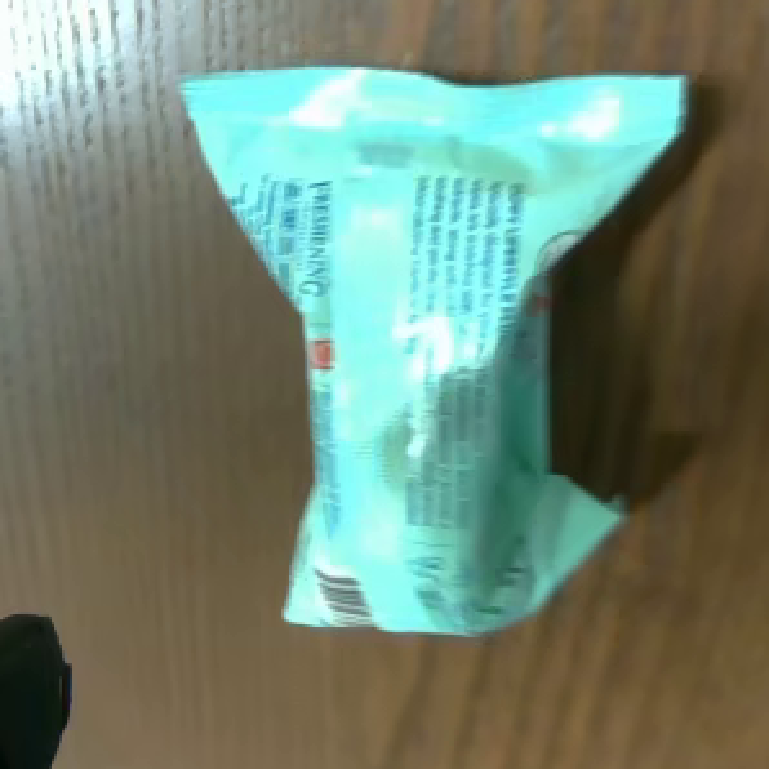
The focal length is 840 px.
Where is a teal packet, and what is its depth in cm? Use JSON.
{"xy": [416, 187], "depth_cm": 14.1}
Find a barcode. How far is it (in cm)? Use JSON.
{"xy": [341, 592], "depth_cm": 16.7}
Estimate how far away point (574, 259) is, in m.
0.18
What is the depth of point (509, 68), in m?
0.17
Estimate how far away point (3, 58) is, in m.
0.17
